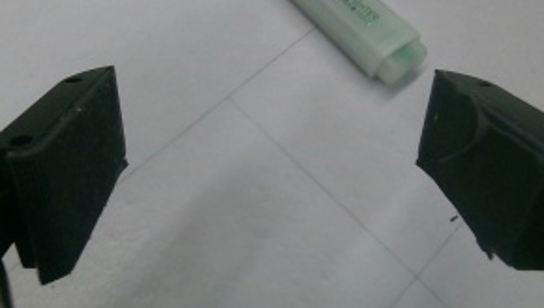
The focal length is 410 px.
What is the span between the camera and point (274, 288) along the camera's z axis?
134 millimetres

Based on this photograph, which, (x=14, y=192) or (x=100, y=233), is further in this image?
(x=100, y=233)

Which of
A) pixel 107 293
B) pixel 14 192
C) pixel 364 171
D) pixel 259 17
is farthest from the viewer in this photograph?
pixel 259 17

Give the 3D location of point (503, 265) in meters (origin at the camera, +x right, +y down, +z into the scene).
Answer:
(0.076, 0.037, 0.140)

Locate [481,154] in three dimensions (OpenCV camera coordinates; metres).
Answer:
(0.042, 0.000, 0.085)

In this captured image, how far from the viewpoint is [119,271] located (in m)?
0.134

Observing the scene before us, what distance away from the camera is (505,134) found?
7.8cm

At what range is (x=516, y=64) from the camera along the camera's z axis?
172 millimetres

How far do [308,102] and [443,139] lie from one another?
7.0 cm

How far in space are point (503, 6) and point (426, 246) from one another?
0.116 m

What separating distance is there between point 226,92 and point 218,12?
0.137 ft

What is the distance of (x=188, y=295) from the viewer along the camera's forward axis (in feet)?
0.432

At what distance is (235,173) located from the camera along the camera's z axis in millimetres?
148

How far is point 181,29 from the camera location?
172 mm

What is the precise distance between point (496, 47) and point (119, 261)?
17.1cm

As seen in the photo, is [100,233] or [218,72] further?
[218,72]

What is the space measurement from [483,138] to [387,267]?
68 mm

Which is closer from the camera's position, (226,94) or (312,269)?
(312,269)

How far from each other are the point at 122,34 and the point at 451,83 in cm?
13.5

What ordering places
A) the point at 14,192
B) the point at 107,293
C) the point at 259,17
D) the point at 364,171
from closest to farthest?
the point at 14,192
the point at 107,293
the point at 364,171
the point at 259,17

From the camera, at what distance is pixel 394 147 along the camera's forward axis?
0.155m

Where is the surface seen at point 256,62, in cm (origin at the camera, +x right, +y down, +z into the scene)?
(-0.7, -3.8, 16.7)

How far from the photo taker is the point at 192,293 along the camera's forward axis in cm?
13.2
